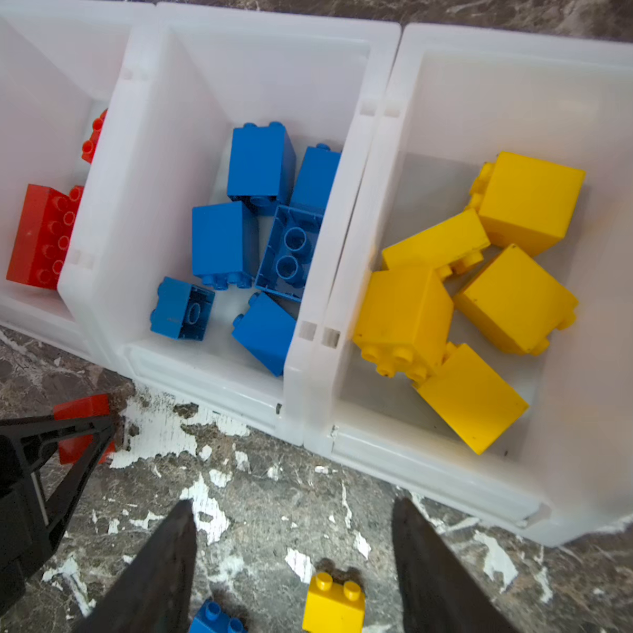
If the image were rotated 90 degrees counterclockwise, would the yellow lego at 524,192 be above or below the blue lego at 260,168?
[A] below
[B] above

B

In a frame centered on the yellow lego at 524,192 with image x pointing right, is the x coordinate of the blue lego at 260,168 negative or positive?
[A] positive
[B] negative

B

